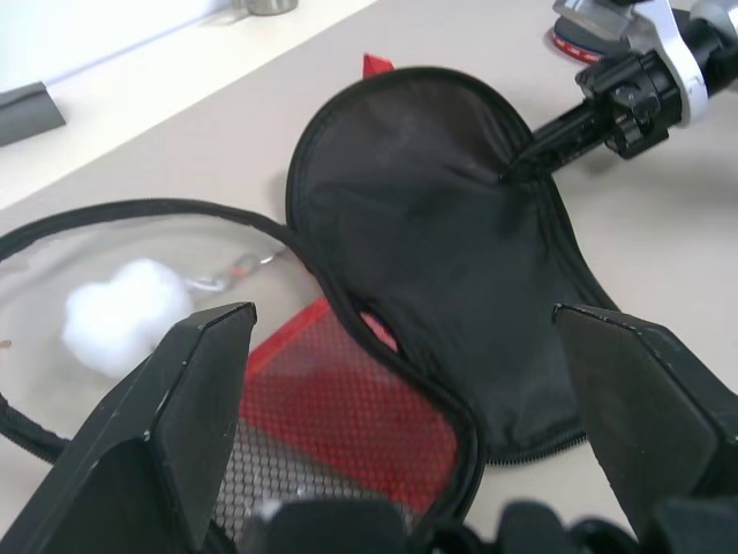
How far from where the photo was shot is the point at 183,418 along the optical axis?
66 millimetres

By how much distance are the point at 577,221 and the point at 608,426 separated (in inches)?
10.30

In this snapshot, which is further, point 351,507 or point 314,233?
point 314,233

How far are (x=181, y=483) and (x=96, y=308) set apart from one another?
188mm

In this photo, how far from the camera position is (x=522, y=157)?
0.990ft

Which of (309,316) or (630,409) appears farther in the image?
(309,316)

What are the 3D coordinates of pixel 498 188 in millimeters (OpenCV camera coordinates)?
(89, -63, 309)

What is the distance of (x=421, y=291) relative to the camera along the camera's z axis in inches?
10.31

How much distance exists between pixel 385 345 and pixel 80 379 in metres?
0.161

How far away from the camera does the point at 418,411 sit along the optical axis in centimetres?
21.1

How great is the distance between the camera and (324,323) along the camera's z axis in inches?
9.41

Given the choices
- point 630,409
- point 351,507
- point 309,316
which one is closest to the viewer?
point 351,507

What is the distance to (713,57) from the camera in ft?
0.843

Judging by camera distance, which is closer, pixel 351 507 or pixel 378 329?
pixel 351 507

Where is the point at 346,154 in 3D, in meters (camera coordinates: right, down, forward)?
(-0.014, -0.087, 0.310)

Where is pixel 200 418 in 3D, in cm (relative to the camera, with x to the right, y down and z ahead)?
(-2.6, 2.2, 7.1)

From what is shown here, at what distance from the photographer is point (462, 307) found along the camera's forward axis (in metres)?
0.256

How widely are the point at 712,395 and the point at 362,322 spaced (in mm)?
182

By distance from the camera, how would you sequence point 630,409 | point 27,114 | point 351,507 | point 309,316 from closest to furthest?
point 351,507
point 630,409
point 309,316
point 27,114

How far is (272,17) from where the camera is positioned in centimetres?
62.1

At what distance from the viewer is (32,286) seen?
0.903 feet

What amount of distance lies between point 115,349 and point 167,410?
7.25 inches

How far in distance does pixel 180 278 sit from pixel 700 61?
0.321 metres
